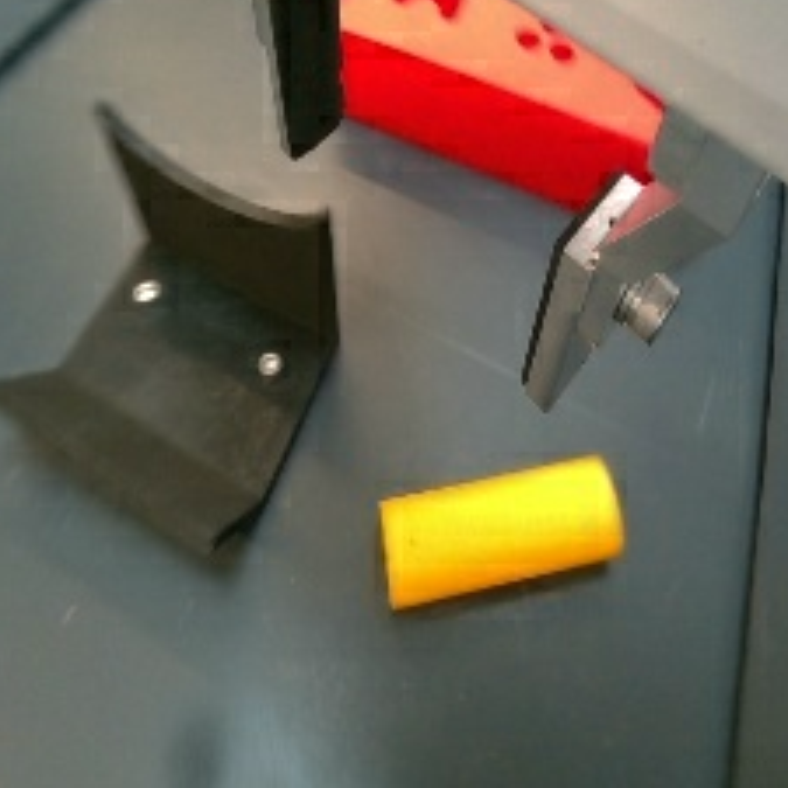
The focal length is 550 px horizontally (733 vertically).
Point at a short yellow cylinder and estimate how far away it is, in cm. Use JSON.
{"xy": [537, 523], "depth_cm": 22.6}
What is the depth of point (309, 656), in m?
0.225
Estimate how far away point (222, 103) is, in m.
0.363
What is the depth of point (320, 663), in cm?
22.4
